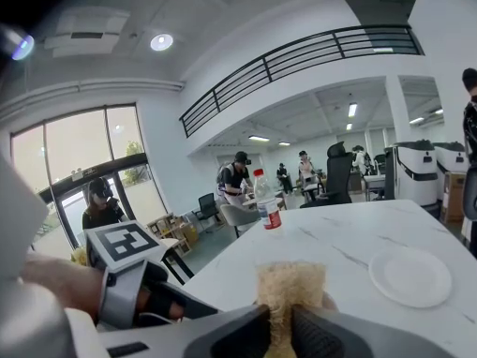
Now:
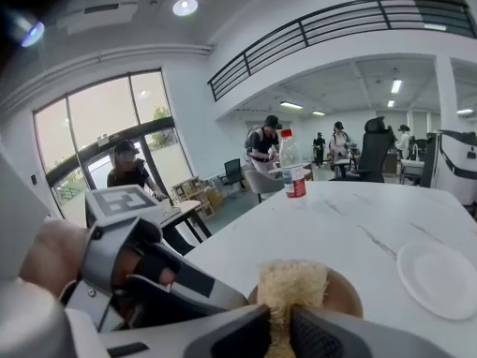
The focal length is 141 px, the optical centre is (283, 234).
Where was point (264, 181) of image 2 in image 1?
[239, 213]
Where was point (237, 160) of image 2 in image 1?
[211, 195]
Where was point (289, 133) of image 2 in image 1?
[260, 172]
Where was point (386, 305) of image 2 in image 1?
[366, 309]
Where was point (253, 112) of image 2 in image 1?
[223, 147]
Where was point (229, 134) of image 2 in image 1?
[201, 169]
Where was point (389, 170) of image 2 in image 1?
[354, 187]
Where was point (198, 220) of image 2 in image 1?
[176, 258]
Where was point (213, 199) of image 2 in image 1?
[189, 235]
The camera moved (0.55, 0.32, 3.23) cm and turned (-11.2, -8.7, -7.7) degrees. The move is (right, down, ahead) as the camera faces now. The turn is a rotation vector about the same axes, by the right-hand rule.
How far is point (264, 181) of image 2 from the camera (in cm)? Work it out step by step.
Match in image 1: (239, 213)
Lens distortion: small
With the camera's turn undone = (239, 213) rotated by (11.2, 8.7, 7.7) degrees = (265, 180)
Disparity in x = 265 - 264 = 1 px, too small to triangulate
Depth by eye: about 134.7 cm
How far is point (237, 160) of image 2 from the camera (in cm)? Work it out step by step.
Match in image 1: (211, 195)
Lens distortion: too large to triangulate
Depth by eye: about 328.6 cm
